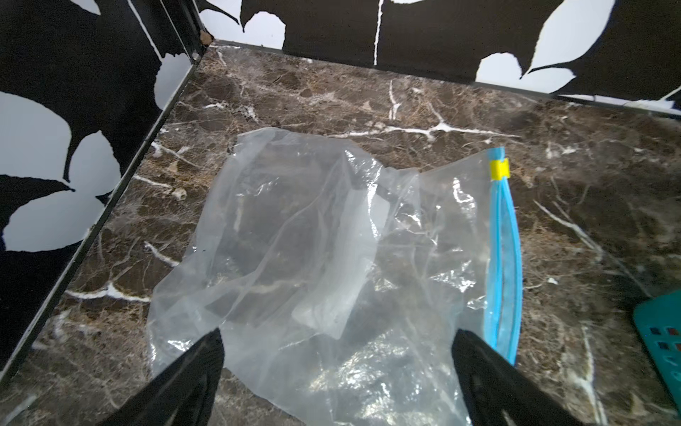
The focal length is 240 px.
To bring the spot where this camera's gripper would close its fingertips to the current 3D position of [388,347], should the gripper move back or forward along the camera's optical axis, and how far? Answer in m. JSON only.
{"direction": "forward", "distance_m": 0.115}

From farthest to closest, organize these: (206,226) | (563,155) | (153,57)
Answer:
(153,57) > (563,155) > (206,226)

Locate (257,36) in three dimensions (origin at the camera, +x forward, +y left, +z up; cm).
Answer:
(38.3, 12.4, 25.6)

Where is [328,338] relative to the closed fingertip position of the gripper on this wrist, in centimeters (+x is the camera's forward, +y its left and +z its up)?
(11.6, 0.6, -5.9)

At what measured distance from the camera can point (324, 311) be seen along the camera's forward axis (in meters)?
0.22

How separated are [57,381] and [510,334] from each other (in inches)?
14.24

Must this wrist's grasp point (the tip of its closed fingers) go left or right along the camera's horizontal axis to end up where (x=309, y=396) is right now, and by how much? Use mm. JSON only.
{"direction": "left", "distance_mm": 21}

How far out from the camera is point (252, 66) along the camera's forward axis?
34.9cm

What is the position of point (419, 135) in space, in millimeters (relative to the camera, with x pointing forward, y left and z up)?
(309, -110, 87)

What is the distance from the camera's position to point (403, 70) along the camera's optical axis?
38.2 cm

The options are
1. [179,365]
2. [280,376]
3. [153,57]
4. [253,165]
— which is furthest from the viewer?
[153,57]

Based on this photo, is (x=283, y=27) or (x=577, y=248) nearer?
(x=577, y=248)

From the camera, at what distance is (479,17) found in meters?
0.31

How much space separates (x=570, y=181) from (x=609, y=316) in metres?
0.14

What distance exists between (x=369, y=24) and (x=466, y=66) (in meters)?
0.16

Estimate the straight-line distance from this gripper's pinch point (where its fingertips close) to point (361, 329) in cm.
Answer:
13.3

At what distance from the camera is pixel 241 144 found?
293 mm

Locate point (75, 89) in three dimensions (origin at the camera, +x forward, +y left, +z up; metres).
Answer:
(0.253, 0.276, 0.116)

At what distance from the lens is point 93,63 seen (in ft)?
0.87

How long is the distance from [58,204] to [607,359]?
1.817 ft

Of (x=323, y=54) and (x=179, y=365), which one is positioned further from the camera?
(x=323, y=54)

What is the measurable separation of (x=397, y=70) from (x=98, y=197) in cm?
44.1

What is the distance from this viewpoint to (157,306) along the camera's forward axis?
0.709 ft

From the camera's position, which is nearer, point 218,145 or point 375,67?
point 218,145

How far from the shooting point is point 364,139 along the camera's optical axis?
0.995 ft

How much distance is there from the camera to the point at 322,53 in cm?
38.9

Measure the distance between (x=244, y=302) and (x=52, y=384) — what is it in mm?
154
